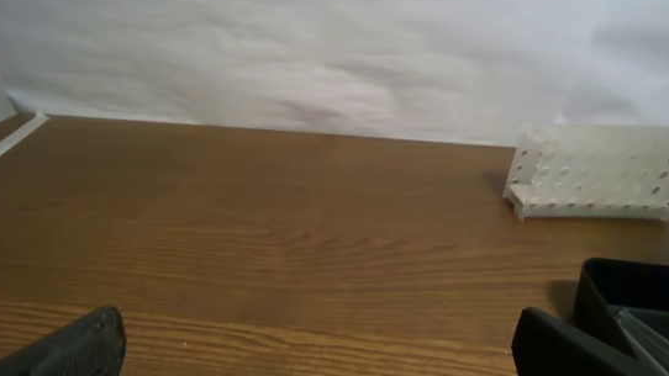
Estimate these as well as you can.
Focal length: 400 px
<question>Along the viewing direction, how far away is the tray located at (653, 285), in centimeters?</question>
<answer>It's roughly 33.5 centimeters from the lens.</answer>
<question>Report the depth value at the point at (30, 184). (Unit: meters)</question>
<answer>Somewhere near 0.463 meters.</answer>
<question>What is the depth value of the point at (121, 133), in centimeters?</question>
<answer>It's about 60.2 centimeters away.</answer>
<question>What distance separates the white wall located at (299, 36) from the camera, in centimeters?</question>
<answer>Maybe 57.2 centimeters.</answer>
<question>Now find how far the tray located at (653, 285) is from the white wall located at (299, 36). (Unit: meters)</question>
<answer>Around 0.491 meters.</answer>
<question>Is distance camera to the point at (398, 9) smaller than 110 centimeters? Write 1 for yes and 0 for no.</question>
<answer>1</answer>
